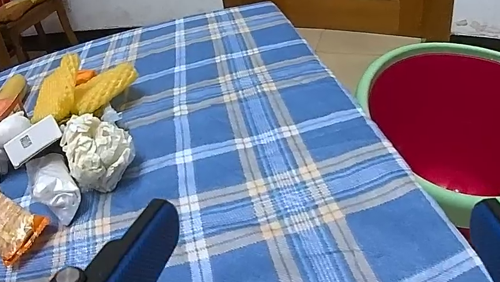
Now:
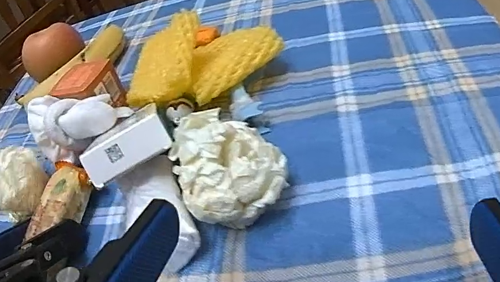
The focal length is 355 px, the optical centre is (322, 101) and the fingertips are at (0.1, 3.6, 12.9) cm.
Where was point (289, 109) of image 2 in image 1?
[141, 118]
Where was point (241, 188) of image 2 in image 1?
[102, 152]
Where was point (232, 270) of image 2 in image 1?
[102, 217]
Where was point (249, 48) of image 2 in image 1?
[113, 77]
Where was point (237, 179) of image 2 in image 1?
[99, 146]
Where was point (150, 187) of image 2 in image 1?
[50, 167]
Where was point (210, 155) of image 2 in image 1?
[83, 131]
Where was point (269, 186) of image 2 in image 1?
[121, 154]
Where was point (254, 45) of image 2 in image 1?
[117, 75]
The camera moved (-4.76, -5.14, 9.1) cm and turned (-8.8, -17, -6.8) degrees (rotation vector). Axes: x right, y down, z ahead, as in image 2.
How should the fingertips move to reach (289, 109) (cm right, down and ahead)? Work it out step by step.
Match in image 1: (141, 118)
Lens distortion: noticeable, but triangulation still works here
Corrected for the turn = (141, 118) rotated by (8.8, 17, 6.8) degrees = (261, 50)
Disparity in y = 50 - 109 = -59 px
Pixels from centre = 50 - 101 = -51 px
Depth = (focal length * move down - pixels from centre * move ahead) / disparity = (355 * (-5.14) - (-51) * 9.1) / (-59) = (-1824.7 - (-464.1)) / (-59) = -1360.6 / (-59) = 23.1 cm
Right of the camera = (x - centre x) * depth / focal length = (289 - 322) * 23.1 / 355 = -2.1 cm
Down from the camera = (y - centre y) * depth / focal length = (109 - 101) * 23.1 / 355 = 0.5 cm
Offset = (right, down, depth) - fingertips = (-2.1, 0.5, 23.1) - (0.1, 3.6, 12.9) = (-2.2, -3.1, 10.2) cm
Would the fingertips close on that exact spot? no
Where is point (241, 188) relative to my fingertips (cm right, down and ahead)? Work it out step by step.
Match in image 1: (102, 152)
Lens distortion: noticeable, but triangulation still works here
Corrected for the turn = (102, 152) rotated by (8.8, 17, 6.8) degrees = (228, 77)
Disparity in y = 77 - 188 = -111 px
Pixels from centre = 77 - 101 = -24 px
Depth = (focal length * move down - pixels from centre * move ahead) / disparity = (355 * (-5.14) - (-24) * 9.1) / (-111) = (-1824.7 - (-218.4)) / (-111) = -1606.3 / (-111) = 14.5 cm
Right of the camera: about -3.5 cm
Down from the camera: about 3.7 cm
Offset = (right, down, depth) - fingertips = (-3.5, 3.7, 14.5) - (0.1, 3.6, 12.9) = (-3.6, 0.1, 1.6) cm
Would the fingertips close on that exact spot? maybe
